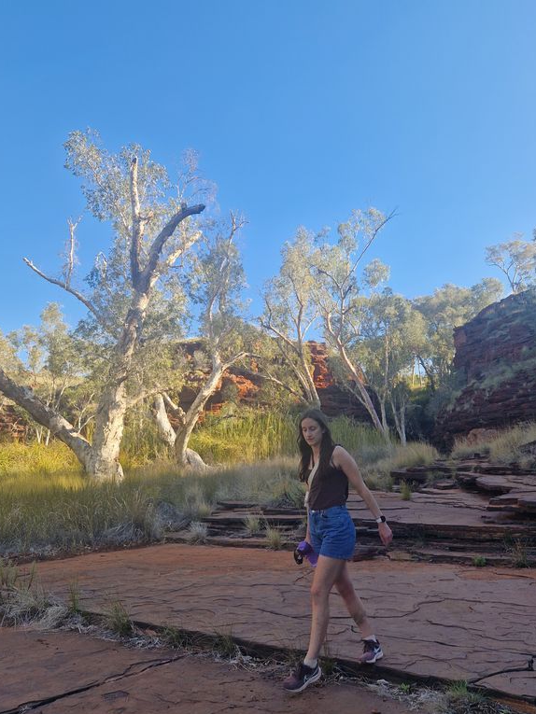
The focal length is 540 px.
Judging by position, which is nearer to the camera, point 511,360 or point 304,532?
point 304,532

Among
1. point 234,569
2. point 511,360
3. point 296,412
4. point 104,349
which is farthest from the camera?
point 296,412

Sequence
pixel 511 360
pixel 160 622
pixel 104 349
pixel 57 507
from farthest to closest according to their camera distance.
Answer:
1. pixel 511 360
2. pixel 104 349
3. pixel 57 507
4. pixel 160 622

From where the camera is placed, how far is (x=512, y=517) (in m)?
6.30

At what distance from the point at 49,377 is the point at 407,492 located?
20.2 m

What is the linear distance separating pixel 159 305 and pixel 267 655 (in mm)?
15969

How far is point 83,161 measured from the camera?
17108 millimetres

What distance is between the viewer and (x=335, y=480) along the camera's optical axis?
3.23 m

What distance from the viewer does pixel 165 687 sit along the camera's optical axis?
9.84 feet

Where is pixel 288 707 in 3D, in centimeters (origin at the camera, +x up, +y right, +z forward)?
(-175, 10, 266)

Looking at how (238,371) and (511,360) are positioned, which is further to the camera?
(238,371)

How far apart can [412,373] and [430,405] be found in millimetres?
3888

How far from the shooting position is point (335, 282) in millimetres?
24218

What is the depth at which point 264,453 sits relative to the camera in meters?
18.5

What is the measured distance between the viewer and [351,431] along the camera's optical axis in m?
21.4

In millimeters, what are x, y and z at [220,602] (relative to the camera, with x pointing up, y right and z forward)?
(-2118, -406, 4614)

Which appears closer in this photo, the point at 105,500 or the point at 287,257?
the point at 105,500

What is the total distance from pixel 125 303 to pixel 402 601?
43.6ft

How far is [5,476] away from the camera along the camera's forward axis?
14.1 m

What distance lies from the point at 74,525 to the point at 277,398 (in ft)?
56.9

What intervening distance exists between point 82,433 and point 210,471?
38.0 feet

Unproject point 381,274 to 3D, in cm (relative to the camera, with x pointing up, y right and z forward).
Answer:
(402, 555, 2612)

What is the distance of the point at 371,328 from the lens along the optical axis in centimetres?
2603
